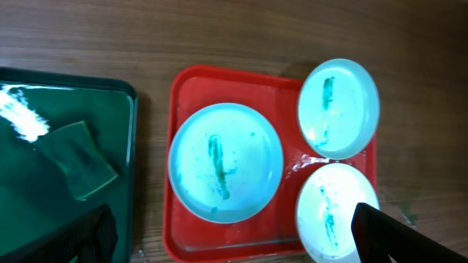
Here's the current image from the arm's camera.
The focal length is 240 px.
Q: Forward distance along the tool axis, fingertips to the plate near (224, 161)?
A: Approx. 252 mm.
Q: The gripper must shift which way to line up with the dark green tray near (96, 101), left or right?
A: Left.
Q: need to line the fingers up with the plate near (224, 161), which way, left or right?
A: Left.
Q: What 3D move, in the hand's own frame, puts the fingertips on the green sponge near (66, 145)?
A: Left 223 mm, down 81 mm and forward 200 mm.
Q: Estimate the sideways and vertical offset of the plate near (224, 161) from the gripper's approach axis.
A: Left 16 mm and down 137 mm.
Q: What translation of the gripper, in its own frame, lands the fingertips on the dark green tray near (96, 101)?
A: Left 191 mm, down 33 mm and forward 241 mm.
